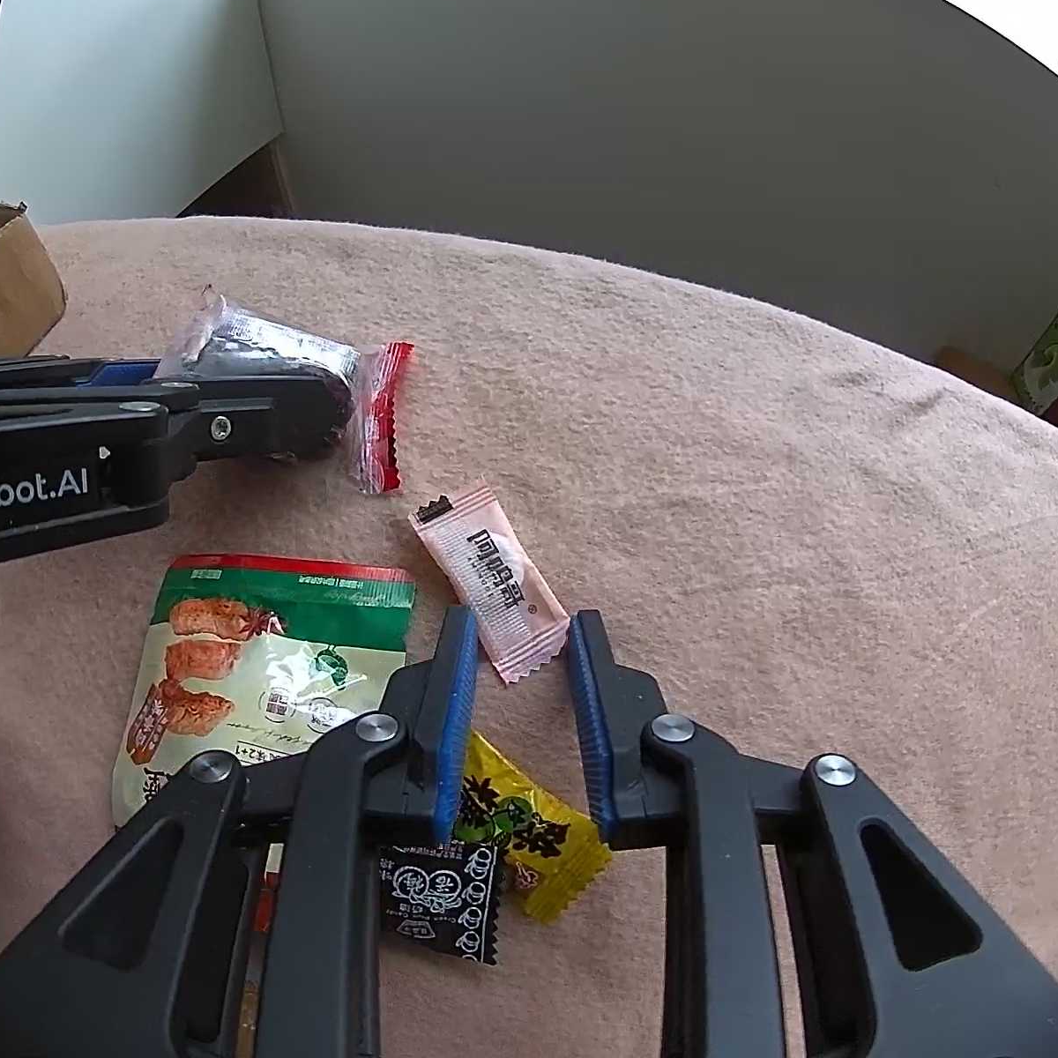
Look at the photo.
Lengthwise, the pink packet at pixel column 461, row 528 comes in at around 5 centimeters.
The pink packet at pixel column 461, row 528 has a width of 2 centimeters.
